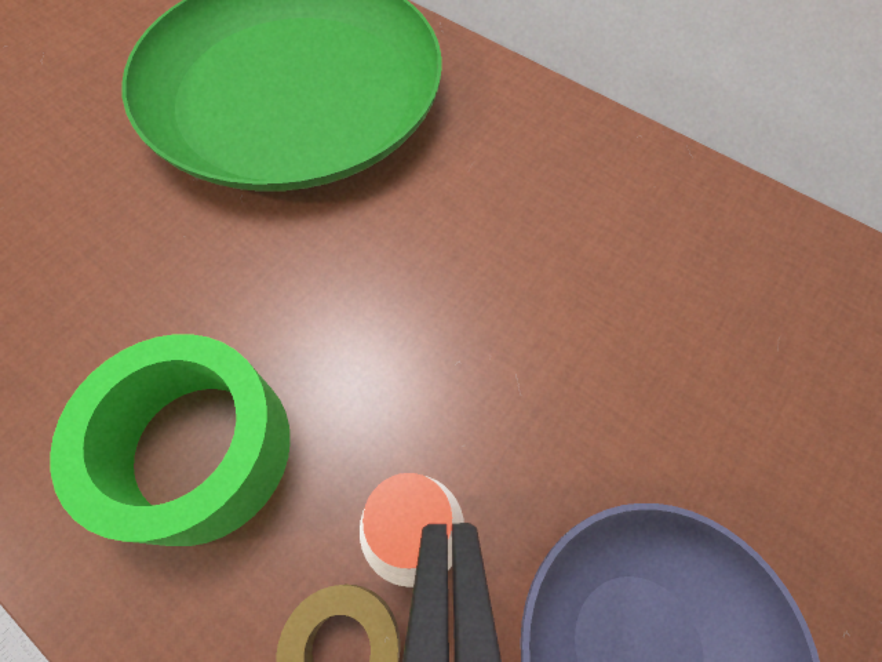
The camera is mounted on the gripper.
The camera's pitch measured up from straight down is 26 degrees.
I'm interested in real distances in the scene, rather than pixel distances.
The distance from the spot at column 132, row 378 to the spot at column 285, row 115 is 251 mm.
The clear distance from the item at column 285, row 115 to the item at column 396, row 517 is 224 mm.
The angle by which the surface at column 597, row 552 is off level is 36 degrees.
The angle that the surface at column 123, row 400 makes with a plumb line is 0 degrees.
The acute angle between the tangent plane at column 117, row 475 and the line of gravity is 0 degrees.
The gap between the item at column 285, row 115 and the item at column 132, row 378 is 123 mm.
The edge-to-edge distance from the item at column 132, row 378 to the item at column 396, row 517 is 66 mm.
